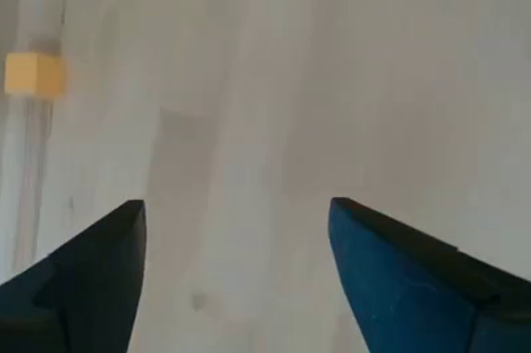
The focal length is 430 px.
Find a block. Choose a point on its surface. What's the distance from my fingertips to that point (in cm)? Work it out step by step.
Where the fingertips would meet: at (244, 222), depth ≈ 10.9 cm
Block: at (35, 73), depth ≈ 31.4 cm
Ahead = object depth − fingertip depth = 31.4 − 10.9 = 20.5 cm
Right of the fingertips ≈ -13.3 cm
Down from the fingertips ≈ -7.4 cm
Total distance = √(ahead² + right² + down²) = √(20.5² + (-13.3)² + (-7.4)²) = 25.5 cm
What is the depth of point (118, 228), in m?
0.087
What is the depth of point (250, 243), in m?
0.283
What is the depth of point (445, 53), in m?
0.233
